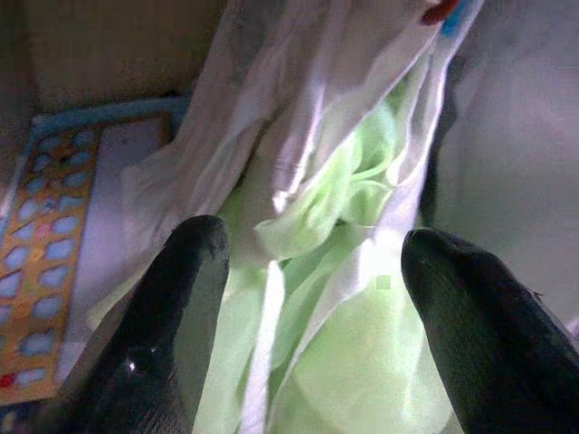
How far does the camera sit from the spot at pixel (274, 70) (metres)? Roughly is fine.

0.24m

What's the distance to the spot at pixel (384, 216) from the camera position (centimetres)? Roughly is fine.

25cm

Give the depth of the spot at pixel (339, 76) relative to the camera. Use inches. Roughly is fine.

8in

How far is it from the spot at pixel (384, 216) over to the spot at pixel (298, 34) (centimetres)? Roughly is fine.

13cm

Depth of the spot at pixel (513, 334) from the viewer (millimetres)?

61mm

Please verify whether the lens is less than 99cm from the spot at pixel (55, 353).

Yes

